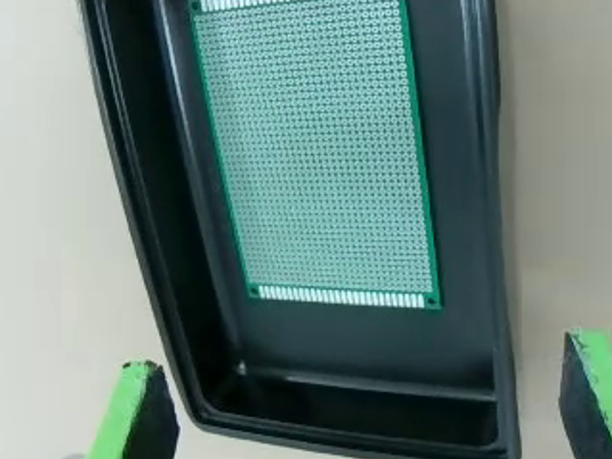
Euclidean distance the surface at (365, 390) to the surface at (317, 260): 2.3in
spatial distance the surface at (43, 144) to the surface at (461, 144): 7.4in
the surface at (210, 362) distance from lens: 11.2in
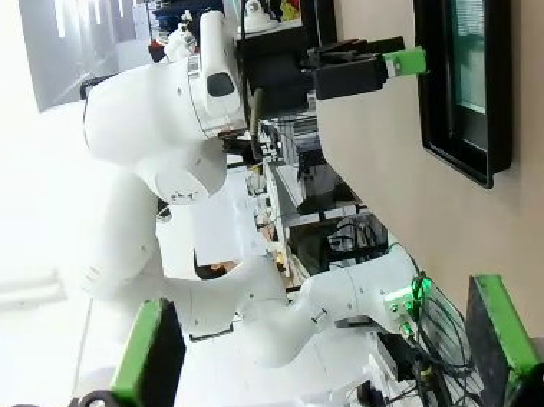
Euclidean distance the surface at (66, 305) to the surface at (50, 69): 81.5in
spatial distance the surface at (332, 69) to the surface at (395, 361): 38.5in
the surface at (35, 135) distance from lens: 154.7in
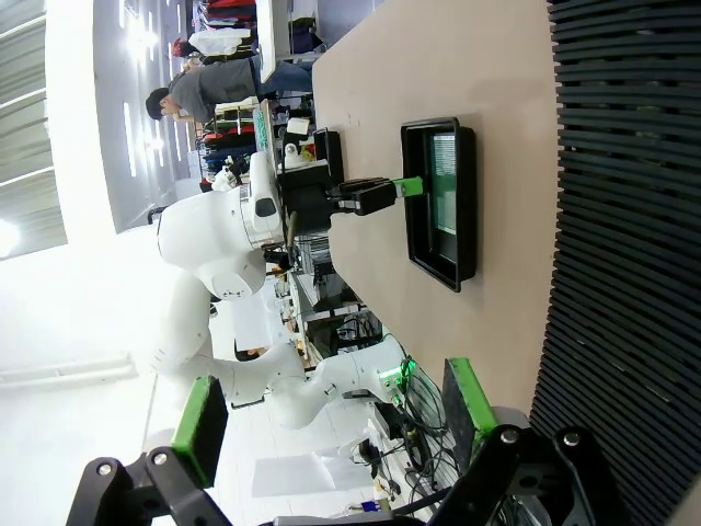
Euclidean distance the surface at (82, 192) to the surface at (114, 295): 45.4in
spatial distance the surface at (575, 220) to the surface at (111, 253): 169.9in
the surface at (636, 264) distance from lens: 8.2in
